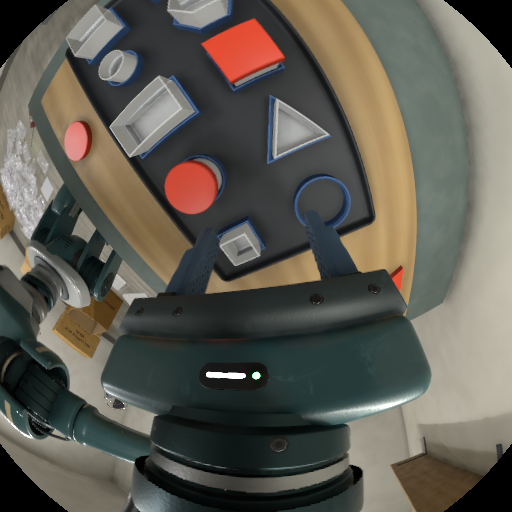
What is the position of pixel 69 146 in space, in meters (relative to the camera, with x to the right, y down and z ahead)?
(-0.258, -0.151, 0.141)

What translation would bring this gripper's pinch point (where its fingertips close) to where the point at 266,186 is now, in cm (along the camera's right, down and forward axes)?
(0.8, -5.1, 3.9)

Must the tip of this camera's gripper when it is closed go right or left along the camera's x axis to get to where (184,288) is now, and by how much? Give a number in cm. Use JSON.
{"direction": "left", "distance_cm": 4.1}

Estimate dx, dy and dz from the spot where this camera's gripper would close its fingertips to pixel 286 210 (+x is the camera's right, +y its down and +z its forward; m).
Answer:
(0.031, -0.029, 0.055)

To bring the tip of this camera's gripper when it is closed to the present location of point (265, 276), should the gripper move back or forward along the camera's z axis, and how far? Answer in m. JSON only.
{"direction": "forward", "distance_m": 0.129}

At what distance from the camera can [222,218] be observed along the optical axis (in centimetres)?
21.4

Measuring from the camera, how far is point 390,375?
0.032m

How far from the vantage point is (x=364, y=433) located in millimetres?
883

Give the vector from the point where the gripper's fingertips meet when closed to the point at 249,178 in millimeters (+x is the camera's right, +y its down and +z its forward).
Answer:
(-10, -58, 34)

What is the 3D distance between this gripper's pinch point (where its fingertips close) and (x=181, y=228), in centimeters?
10.9

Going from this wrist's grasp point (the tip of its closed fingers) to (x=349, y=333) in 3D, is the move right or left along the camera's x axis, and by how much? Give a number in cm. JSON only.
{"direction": "right", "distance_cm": 2.3}

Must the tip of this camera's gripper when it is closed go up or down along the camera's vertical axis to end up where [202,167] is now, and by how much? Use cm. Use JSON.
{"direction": "up", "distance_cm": 5.1}

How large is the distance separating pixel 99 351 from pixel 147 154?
3.654 m

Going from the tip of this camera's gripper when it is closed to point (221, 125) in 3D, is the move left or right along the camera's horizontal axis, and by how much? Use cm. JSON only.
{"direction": "left", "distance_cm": 3.6}

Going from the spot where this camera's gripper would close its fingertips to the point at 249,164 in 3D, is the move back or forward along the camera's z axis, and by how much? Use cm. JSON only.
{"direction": "forward", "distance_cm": 2.5}

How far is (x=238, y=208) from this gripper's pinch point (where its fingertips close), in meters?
0.067

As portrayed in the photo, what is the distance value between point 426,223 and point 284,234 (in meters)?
0.243

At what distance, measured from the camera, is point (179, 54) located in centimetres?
10.0

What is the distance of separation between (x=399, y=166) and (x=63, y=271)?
0.705 meters

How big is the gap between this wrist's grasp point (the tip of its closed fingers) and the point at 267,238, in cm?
7.8
